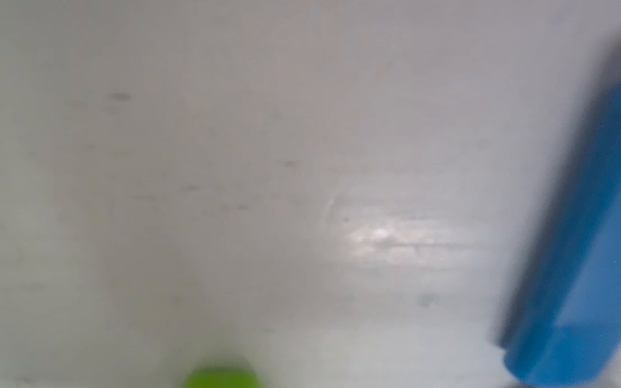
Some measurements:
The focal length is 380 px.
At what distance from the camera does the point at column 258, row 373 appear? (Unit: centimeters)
Estimated at 7.4 cm.
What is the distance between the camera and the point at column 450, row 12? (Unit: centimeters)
Approximately 5.0 cm.
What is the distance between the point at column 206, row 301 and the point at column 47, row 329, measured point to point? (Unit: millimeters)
It's about 31 mm.
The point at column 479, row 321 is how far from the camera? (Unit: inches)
Looks like 3.0 in.
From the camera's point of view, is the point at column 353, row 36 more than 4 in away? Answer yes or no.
No.
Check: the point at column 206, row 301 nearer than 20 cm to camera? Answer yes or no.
Yes.
